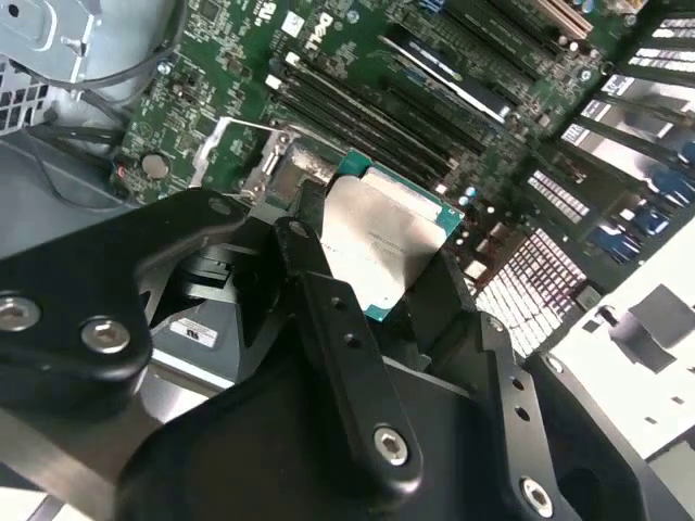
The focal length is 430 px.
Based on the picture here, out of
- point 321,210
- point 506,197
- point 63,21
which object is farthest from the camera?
point 506,197

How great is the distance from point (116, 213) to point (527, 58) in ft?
1.098

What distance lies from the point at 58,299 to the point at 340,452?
0.154ft

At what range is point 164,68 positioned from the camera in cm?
31.2

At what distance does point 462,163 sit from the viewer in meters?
0.348

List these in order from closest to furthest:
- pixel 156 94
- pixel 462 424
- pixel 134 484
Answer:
pixel 134 484 → pixel 462 424 → pixel 156 94

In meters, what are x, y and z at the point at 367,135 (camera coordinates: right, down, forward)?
(0.017, -0.096, 0.335)

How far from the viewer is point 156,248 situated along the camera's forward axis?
0.272 ft

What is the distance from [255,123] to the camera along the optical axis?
0.333 meters

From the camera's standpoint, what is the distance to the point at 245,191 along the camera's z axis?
35.2cm

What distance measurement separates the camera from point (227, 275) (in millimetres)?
106

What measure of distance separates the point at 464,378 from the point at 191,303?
6.7 cm

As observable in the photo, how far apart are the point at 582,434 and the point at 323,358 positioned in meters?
0.066

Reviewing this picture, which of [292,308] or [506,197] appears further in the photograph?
[506,197]

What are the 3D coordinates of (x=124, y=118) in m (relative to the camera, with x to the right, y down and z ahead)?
(-0.179, -0.113, 0.345)

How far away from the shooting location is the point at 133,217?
3.42 inches

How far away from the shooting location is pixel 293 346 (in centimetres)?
8.4

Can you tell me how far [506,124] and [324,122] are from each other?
14.2cm

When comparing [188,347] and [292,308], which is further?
[188,347]

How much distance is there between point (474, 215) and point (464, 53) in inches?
4.97

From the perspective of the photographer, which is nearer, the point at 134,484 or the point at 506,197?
the point at 134,484

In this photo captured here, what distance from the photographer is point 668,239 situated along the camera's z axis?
0.700ft

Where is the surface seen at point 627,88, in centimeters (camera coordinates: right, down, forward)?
(21.0, -12.7, 31.7)
